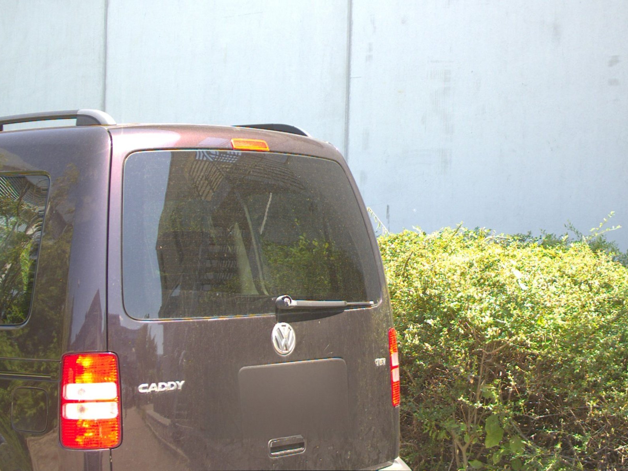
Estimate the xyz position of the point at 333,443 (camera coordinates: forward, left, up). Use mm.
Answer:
(4653, -67, -713)

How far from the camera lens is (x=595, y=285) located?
6.06 meters

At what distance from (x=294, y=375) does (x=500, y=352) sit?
139 centimetres

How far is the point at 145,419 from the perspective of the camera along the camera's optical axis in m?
4.27

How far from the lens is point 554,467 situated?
566 cm

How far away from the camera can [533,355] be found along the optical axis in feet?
18.9

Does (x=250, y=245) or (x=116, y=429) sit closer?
(x=116, y=429)

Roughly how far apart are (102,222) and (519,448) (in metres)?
2.38

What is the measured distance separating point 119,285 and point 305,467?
0.97 metres

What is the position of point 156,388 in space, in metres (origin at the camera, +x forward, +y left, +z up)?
(4.32, 0.51, -0.49)

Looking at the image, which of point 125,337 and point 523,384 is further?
point 523,384

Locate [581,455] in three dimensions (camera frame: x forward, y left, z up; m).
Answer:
(5.74, -1.14, -0.93)

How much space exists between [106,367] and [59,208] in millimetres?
556

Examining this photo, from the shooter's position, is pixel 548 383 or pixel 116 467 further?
pixel 548 383

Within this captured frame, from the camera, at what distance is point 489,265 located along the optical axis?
670 centimetres

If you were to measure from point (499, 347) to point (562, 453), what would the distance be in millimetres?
549

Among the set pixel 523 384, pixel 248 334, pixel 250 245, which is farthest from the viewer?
pixel 523 384

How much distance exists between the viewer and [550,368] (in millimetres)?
5788

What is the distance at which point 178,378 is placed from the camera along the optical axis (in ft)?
14.2

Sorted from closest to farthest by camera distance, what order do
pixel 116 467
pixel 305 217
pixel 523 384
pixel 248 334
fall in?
pixel 116 467 < pixel 248 334 < pixel 305 217 < pixel 523 384

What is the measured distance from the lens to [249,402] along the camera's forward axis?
452 cm

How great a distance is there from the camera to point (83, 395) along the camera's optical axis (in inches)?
168

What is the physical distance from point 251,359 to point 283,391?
0.50 feet
